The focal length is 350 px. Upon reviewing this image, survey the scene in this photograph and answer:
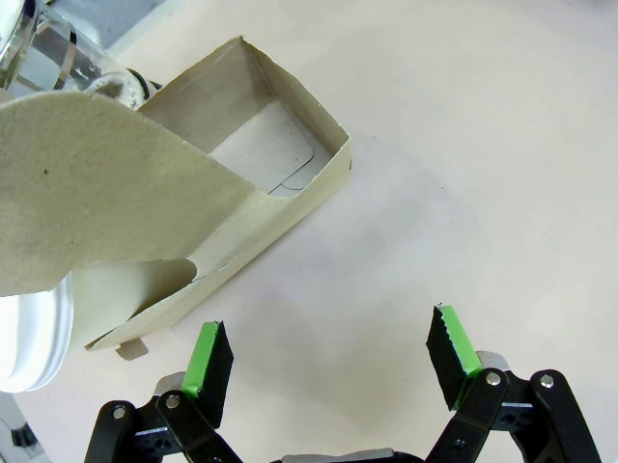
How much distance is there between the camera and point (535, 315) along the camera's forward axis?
0.710 ft

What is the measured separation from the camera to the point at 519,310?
21.9 centimetres

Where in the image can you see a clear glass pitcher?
(43,53)

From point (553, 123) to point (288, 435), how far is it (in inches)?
12.67

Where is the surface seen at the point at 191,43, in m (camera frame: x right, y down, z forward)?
(-0.106, -0.174, 0.271)

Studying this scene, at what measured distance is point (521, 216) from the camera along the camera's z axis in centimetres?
22.3

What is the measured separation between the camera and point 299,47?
25.6 cm

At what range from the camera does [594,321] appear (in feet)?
0.68

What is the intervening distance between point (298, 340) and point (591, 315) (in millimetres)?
234

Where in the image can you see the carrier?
(262, 184)

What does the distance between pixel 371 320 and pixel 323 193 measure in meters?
0.09

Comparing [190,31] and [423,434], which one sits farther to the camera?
[190,31]

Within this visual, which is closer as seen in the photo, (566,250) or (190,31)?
(566,250)

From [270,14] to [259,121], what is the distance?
10.5cm

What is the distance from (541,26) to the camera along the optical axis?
8.91 inches

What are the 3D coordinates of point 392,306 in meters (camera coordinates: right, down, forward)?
(0.058, 0.048, 0.233)

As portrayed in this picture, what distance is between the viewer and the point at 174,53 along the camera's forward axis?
273 millimetres

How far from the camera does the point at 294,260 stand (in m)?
0.24

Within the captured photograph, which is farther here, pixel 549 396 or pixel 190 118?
pixel 190 118
